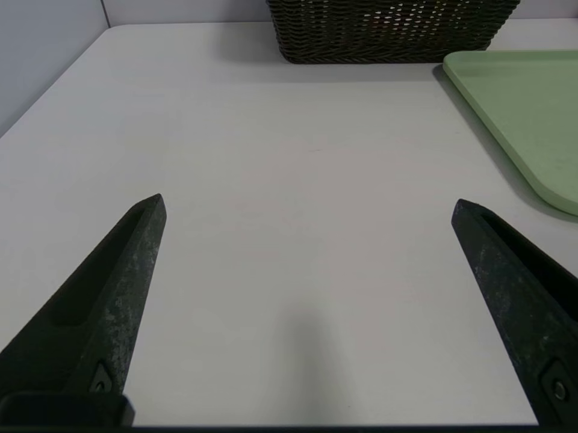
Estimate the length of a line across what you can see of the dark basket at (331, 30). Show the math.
Physical size ≈ 24.1 cm
Edge pixels: (276, 31), (497, 31)
Size in the image = 497 - 276 = 221 px
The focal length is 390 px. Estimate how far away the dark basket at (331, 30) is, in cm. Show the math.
Depth = focal length * physical size / size in the image = 390 * 24.1 / 221 = 42.5 cm
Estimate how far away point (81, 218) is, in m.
0.263
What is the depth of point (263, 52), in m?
0.479
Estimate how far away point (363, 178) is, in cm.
28.8
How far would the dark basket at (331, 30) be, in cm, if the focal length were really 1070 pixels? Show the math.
Depth = focal length * physical size / size in the image = 1070 * 24.1 / 221 = 116.7 cm
